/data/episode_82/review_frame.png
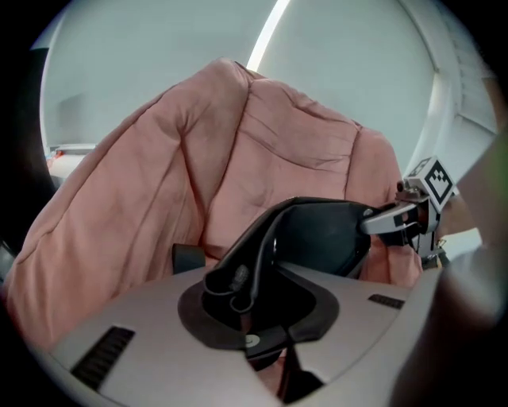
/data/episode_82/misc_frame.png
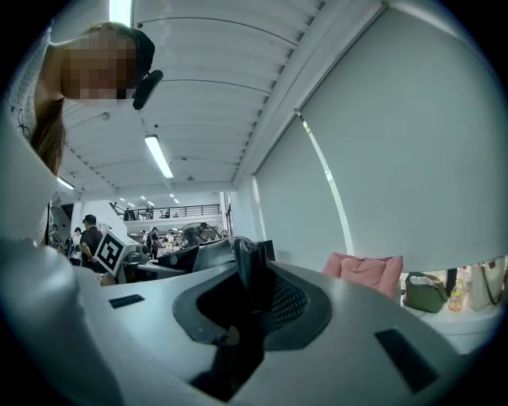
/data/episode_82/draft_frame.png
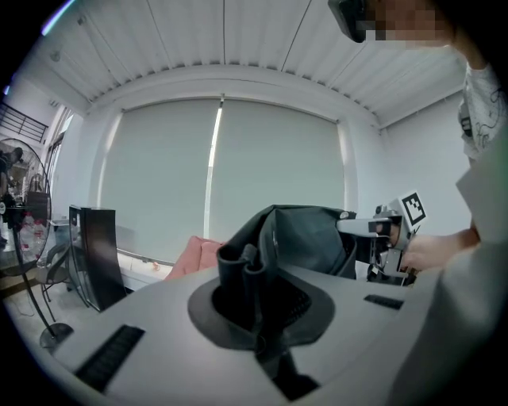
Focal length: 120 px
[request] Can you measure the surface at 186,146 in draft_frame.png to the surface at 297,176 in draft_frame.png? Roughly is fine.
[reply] I get 52 in.
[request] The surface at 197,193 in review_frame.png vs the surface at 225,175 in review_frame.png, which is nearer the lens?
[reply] I'd say the surface at 197,193 in review_frame.png.
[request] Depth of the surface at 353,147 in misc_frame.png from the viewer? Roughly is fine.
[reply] It's 31 in away.
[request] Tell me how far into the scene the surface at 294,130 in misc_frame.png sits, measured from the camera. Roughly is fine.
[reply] Looks like 57 in.
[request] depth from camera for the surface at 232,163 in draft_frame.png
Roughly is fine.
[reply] 49 in or so.
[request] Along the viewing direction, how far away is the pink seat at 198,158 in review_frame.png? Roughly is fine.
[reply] Estimated at 8 in.
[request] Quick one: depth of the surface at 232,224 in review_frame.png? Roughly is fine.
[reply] The camera is 10 in from the surface at 232,224 in review_frame.png.
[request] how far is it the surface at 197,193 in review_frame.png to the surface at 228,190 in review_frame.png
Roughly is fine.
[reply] ~3 in
